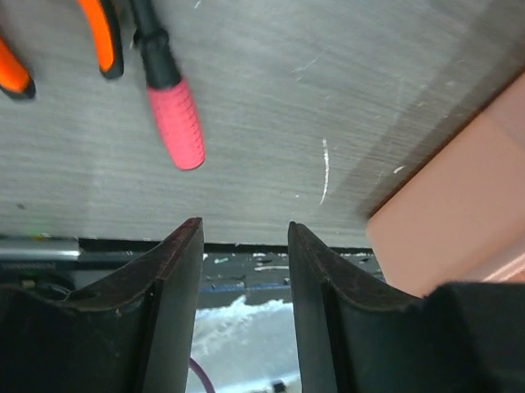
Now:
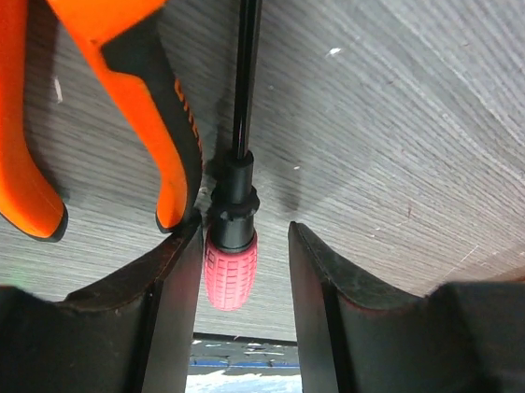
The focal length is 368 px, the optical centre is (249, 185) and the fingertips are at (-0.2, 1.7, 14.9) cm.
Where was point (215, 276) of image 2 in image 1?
[159, 123]
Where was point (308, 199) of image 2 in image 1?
[219, 34]
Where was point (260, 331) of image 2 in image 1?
[256, 233]
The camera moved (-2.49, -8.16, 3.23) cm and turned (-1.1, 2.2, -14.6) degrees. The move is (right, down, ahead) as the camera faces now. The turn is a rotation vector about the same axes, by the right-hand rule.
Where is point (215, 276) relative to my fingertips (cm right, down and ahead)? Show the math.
Match in image 1: (159, 123)
Lens distortion: small
With the camera's turn undone = (159, 123) rotated by (1.1, -2.2, 14.6) degrees = (163, 92)
Parallax in y = 92 - 276 = -184 px
Pixels from centre = 92 - 185 = -93 px
Depth = (focal length · move down - pixels from centre · move ahead) / parallax = (368 · (-8.16) - (-93) · 3.23) / (-184) = (-3002.88 - (-300.39)) / (-184) = -2702.49 / (-184) = 14.7 cm
Right of the camera = (x - centre x) · depth / focal length = (215 - 249) · 14.7 / 368 = -1.4 cm
Down from the camera = (y - centre y) · depth / focal length = (276 - 185) · 14.7 / 368 = 3.6 cm
From the fingertips = (right, down, depth) - fingertips = (-1.4, 3.6, 14.7) - (-0.2, 1.7, 14.9) = (-1.2, 1.9, -0.2) cm
Would the fingertips close on that exact spot? maybe
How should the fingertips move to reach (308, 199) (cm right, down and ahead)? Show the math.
Match in image 1: (219, 34)
Lens distortion: small
With the camera's turn undone = (219, 34) rotated by (1.1, -2.2, 14.6) degrees = (245, 21)
Parallax in y = 21 - 199 = -178 px
Pixels from centre = 21 - 185 = -164 px
Depth = (focal length · move down - pixels from centre · move ahead) / parallax = (368 · (-8.16) - (-164) · 3.23) / (-178) = (-3002.88 - (-529.72)) / (-178) = -2473.16 / (-178) = 13.9 cm
Right of the camera = (x - centre x) · depth / focal length = (308 - 249) · 13.9 / 368 = 2.2 cm
Down from the camera = (y - centre y) · depth / focal length = (199 - 185) · 13.9 / 368 = 0.5 cm
From the fingertips = (right, down, depth) - fingertips = (2.2, 0.5, 13.9) - (-0.2, 1.7, 14.9) = (2.4, -1.2, -1.0) cm
Would the fingertips close on that exact spot? maybe
